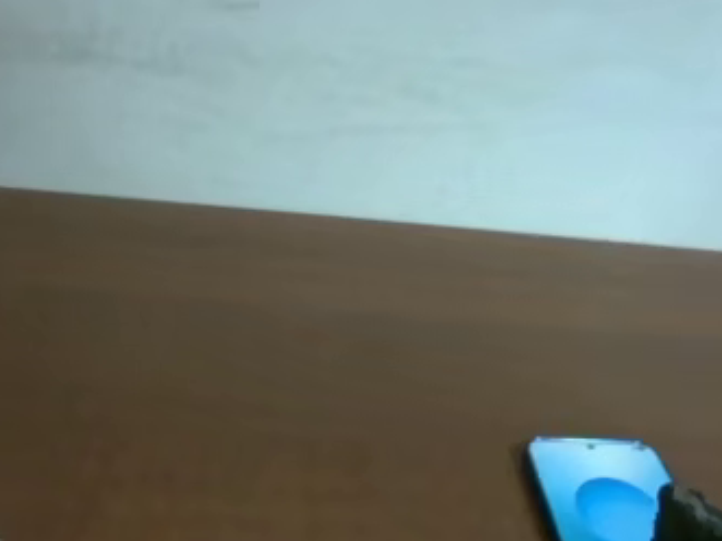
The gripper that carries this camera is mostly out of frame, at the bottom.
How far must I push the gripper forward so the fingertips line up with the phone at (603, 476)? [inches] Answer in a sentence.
The forward distance from the fingertips along the tool axis to the phone at (603, 476) is 9 in.

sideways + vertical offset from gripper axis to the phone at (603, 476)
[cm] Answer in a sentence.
It's 14 cm to the right and 18 cm down in the gripper's frame.

